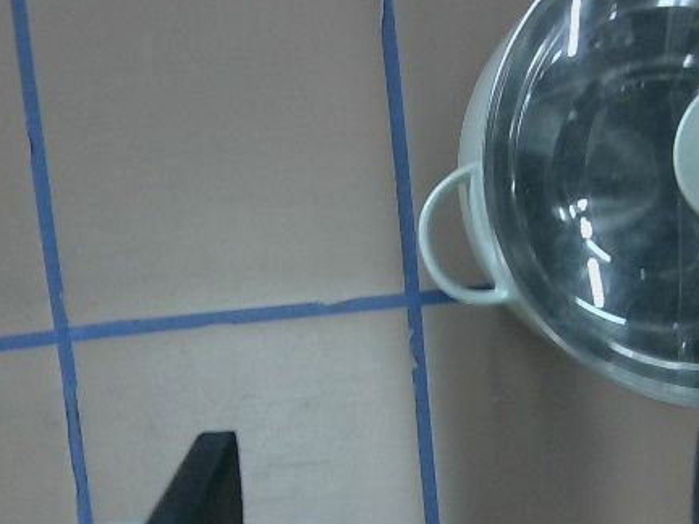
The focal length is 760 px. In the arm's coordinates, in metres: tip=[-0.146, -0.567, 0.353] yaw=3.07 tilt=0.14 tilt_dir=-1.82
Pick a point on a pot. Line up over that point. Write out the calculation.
Pot: at (683, 180)
Spot straight below the gripper: (429, 287)
Error right in the image ≈ 0.111 m
Error up in the image ≈ 0.062 m
Image right, in the arm's axes = (cos(yaw), sin(yaw)) = (cos(3.07), sin(3.07)) = (-0.997, 0.072)
Image up, in the arm's axes = (-sin(yaw), cos(yaw)) = (-0.072, -0.997)
Move = error right × image right + error up × image up = 0.111 × (-0.997, 0.072) + 0.062 × (-0.072, -0.997) = (-0.115, -0.054) m
Target = tip + move = (-0.146, -0.567) + (-0.115, -0.054) = (-0.261, -0.621) m
Length of the move = √((-0.115)² + (-0.054)²) = 0.127 m
Lined up before the move (within 0.02 m)? 0.127 ≥ 0.02, so no
